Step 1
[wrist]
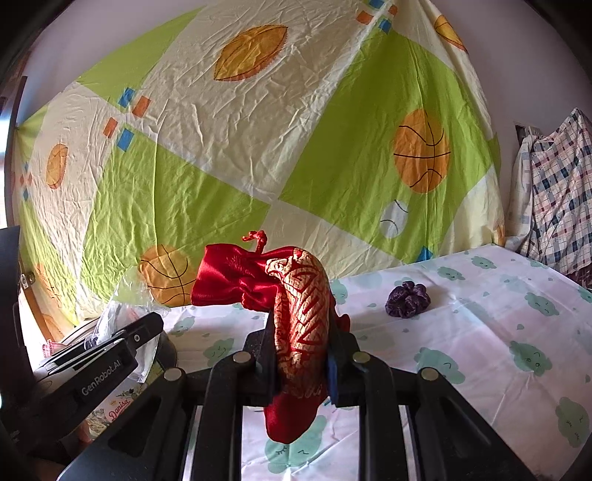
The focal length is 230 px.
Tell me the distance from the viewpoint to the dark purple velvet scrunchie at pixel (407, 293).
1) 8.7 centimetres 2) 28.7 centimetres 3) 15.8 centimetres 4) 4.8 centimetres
2
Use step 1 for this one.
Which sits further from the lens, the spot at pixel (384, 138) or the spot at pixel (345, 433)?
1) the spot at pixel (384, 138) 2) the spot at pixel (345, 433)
1
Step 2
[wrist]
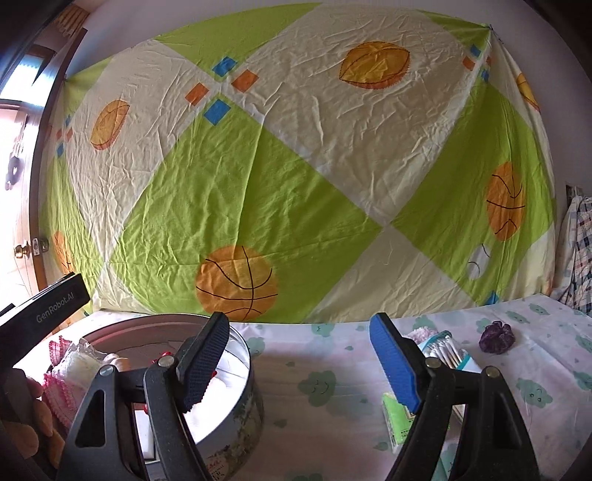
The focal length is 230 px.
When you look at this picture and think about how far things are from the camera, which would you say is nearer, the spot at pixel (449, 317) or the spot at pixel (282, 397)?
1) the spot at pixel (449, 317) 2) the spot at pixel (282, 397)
2
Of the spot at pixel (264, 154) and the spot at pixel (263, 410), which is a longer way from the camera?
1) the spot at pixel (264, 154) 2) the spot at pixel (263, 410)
1
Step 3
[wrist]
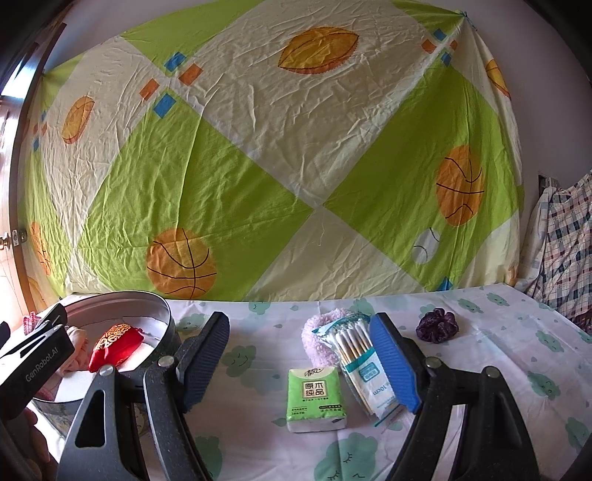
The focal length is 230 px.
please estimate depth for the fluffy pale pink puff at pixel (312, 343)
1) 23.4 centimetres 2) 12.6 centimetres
1
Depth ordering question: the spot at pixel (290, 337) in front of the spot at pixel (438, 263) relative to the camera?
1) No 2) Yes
2
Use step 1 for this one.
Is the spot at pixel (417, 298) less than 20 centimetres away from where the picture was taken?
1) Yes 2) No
2
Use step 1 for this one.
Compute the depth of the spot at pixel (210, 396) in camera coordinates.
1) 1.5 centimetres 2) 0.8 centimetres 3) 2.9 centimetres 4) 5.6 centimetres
4
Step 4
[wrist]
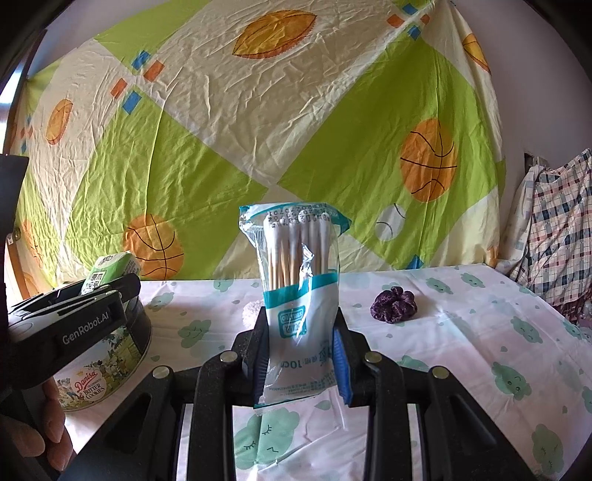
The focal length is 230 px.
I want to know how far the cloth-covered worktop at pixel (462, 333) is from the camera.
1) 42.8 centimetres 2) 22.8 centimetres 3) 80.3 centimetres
2
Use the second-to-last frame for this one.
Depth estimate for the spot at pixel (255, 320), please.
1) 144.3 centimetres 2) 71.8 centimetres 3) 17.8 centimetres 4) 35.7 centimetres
4
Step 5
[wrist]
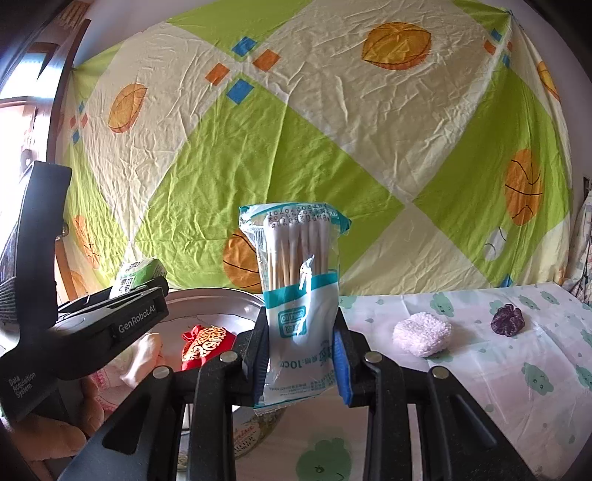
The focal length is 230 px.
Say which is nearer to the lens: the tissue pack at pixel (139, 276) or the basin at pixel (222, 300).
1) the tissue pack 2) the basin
1
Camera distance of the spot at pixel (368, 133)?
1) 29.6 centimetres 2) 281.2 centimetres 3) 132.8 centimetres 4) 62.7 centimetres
1
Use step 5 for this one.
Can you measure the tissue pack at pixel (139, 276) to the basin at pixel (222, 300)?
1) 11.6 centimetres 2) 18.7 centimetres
2
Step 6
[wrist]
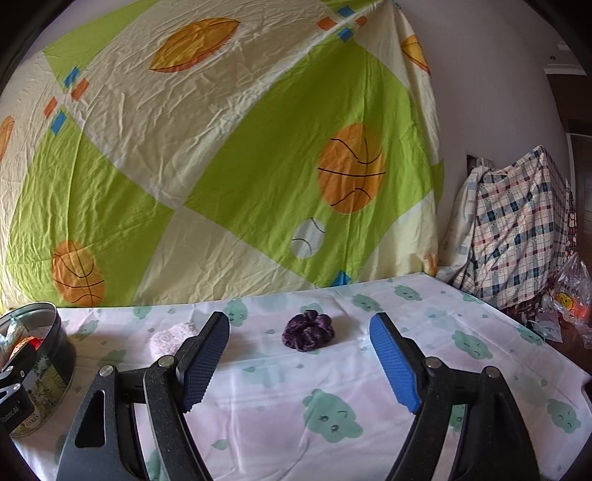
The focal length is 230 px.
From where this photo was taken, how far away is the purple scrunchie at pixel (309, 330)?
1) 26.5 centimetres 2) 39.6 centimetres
1
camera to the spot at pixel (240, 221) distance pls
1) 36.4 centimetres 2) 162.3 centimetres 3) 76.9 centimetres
1
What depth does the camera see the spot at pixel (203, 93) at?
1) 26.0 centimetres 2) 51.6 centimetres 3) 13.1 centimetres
1
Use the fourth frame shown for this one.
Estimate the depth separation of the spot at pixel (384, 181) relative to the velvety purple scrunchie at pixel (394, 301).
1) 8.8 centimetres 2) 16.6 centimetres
1
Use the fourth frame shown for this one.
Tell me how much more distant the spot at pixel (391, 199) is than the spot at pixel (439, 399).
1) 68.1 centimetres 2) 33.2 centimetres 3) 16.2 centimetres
2
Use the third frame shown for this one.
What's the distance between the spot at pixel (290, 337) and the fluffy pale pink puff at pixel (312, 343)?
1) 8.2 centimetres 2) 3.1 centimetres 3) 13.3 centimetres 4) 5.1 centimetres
1
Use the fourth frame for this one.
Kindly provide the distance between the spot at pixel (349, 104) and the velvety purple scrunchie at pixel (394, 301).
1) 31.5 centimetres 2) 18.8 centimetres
1
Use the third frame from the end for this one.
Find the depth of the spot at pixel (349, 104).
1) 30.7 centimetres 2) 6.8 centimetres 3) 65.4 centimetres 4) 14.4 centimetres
1
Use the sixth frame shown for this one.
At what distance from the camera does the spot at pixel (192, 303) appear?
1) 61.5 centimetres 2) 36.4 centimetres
2
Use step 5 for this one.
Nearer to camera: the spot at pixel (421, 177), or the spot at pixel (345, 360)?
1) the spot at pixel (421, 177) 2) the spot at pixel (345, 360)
2
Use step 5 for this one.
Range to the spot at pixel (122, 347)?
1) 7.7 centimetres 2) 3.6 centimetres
1
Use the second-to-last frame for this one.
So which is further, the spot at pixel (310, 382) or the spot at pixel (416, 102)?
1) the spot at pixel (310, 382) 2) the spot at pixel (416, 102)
2
